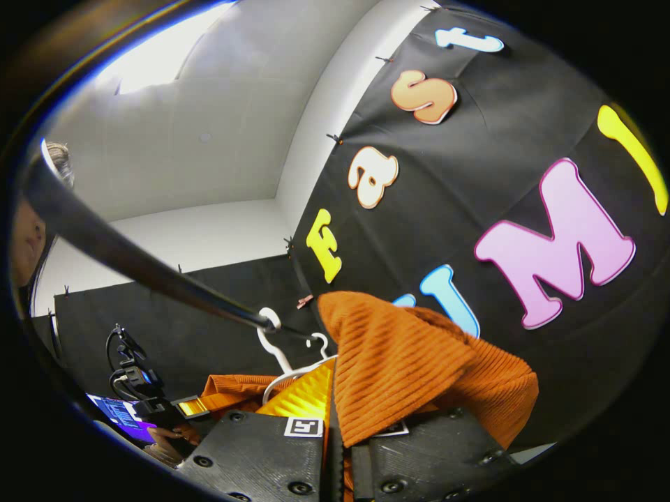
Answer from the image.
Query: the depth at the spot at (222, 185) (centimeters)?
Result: I'd estimate 206.2 cm.
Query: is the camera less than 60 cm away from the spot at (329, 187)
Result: no
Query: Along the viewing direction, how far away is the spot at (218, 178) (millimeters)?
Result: That's 1945 mm.
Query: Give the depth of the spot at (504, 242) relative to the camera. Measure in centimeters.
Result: Maybe 37.6 cm.
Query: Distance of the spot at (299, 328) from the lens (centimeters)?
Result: 104.5 cm or so.
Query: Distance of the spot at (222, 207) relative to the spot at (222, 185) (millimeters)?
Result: Close to 293 mm.
